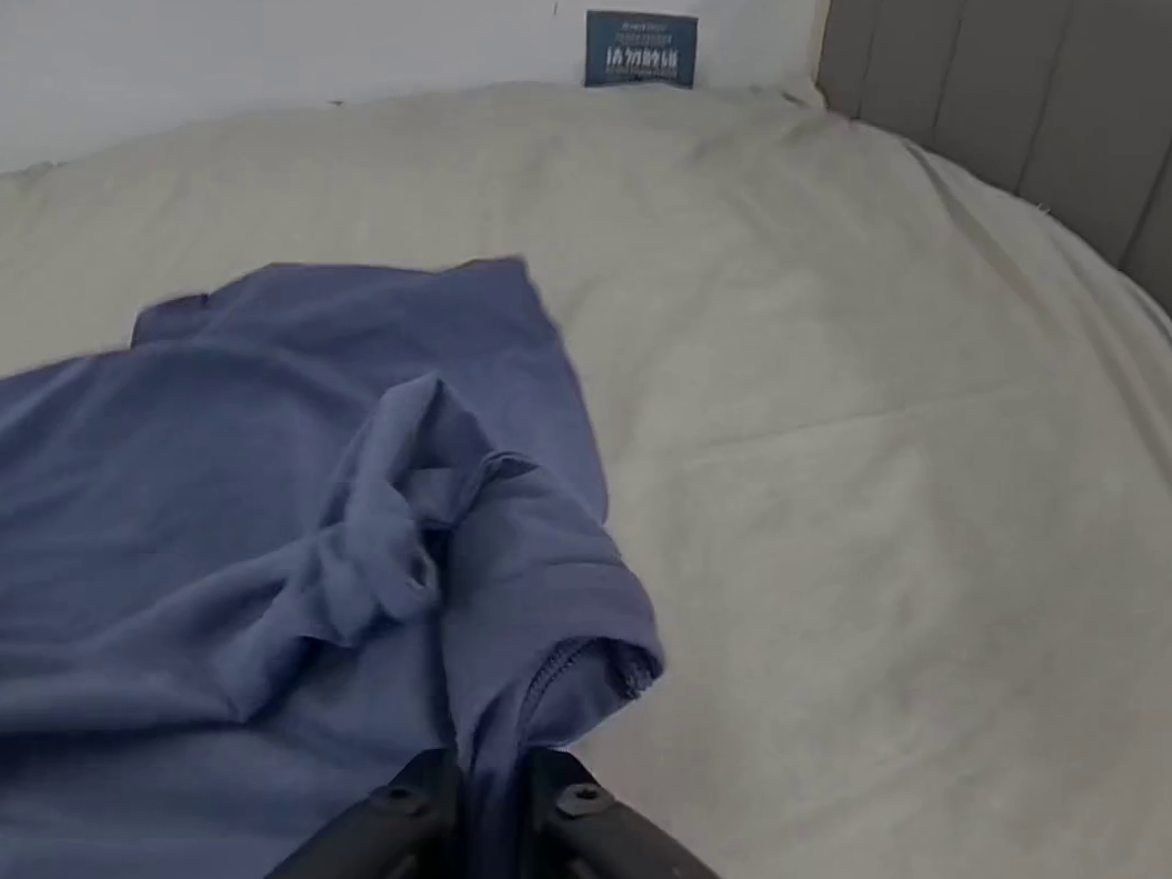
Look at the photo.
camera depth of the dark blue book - 32 inches
